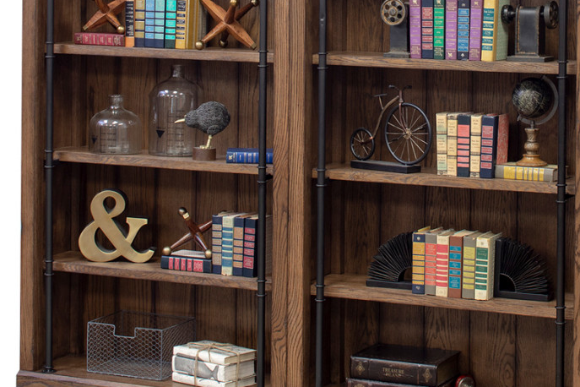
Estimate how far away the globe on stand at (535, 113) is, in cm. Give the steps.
Opposite edges: (535, 78), (535, 167)
Physical span ~ 32.0 cm
Span in the image = 167 - 78 = 89 px
Focal length ~ 1330 px
Depth = focal length * physical span / span in the image = 1330 * 32.0 / 89 = 478.2 cm
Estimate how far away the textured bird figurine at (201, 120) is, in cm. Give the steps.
Opposite edges: (230, 115), (205, 145)
Physical span ~ 15.4 cm
Span in the image = sqrt((230 - 205)**2 + (145 - 115)**2) = 39 px
Depth = focal length * physical span / span in the image = 1330 * 15.4 / 39 = 525.2 cm
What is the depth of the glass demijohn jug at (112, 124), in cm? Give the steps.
Opposite edges: (115, 94), (115, 154)
Physical span ~ 24.1 cm
Span in the image = 154 - 94 = 60 px
Depth = focal length * physical span / span in the image = 1330 * 24.1 / 60 = 534.2 cm
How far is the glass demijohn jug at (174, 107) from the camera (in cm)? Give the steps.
Opposite edges: (174, 64), (171, 156)
Physical span ~ 37.1 cm
Span in the image = sqrt((174 - 171)**2 + (156 - 64)**2) = 92 px
Depth = focal length * physical span / span in the image = 1330 * 37.1 / 92 = 536.3 cm
